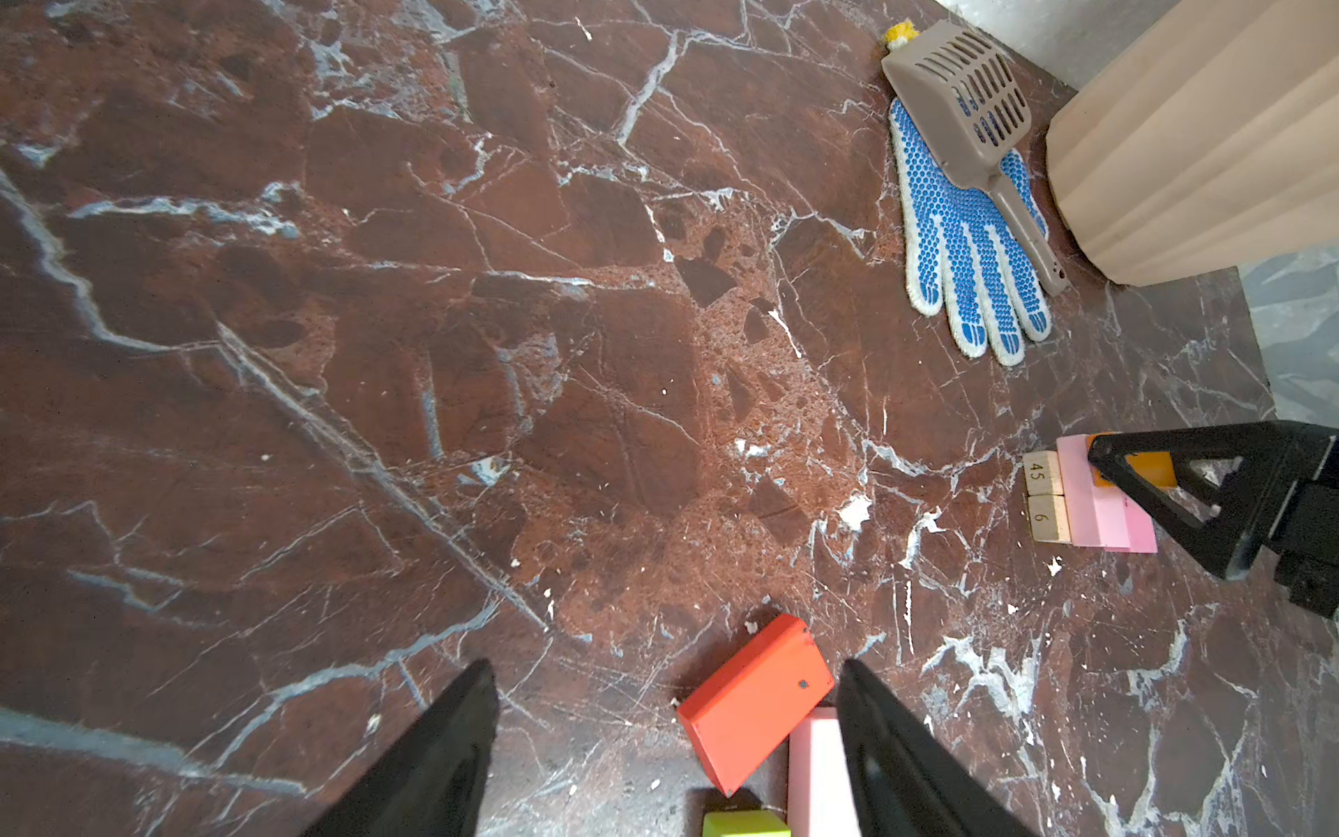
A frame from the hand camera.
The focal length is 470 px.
- the orange block at pixel x=741, y=713 tip-to-tip length: 2.4 inches.
- lens-to-orange block at pixel x=741, y=713 distance: 6.9 inches.
- range to the pink block at pixel x=820, y=806: 7.1 inches.
